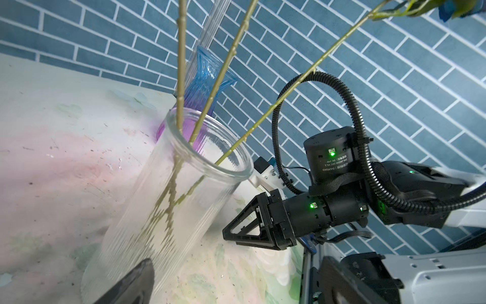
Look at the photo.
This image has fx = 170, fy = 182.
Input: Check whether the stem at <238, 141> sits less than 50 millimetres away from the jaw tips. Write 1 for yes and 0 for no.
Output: 0
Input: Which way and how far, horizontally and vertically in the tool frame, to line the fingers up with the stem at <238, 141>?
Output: 1 millimetre right, then 40 millimetres up
